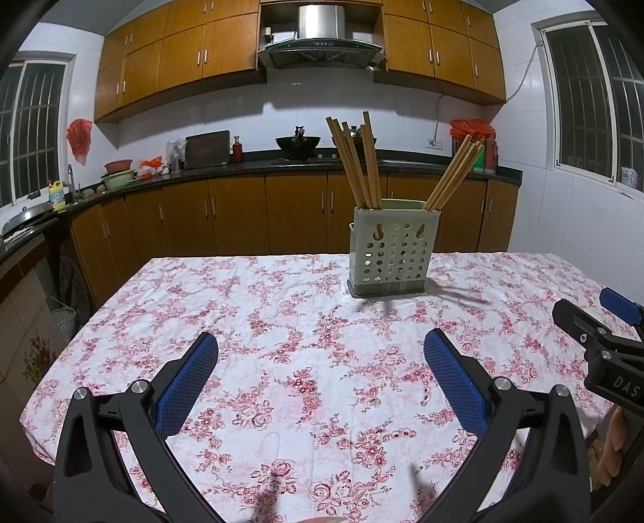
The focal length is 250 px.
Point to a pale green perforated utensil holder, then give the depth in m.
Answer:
(389, 252), 0.364 m

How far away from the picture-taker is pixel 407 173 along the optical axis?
146.5cm

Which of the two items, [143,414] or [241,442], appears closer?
[143,414]

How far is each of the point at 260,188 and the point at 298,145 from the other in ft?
1.311

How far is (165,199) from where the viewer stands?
1449 millimetres

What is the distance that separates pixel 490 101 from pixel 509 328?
7.649 feet

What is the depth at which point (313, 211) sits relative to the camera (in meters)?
1.548

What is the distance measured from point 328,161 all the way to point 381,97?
909 mm

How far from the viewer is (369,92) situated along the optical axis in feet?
5.608

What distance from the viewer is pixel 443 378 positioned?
87 millimetres

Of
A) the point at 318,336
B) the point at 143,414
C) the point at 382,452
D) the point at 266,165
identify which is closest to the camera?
the point at 143,414

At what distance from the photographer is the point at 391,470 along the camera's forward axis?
0.481 ft

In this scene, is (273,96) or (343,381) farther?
(273,96)

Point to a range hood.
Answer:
[320,44]

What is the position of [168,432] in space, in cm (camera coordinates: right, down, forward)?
(-5.0, 5.6, 5.5)

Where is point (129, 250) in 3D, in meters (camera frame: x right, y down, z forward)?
(-1.488, -0.082, 1.505)

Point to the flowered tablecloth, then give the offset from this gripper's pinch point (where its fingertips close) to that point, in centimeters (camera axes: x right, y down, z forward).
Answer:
(305, 345), offset (-1.9, 7.0, 16.6)

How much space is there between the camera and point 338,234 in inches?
63.68

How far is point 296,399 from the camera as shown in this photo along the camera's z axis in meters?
0.222

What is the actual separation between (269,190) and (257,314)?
1.262 metres
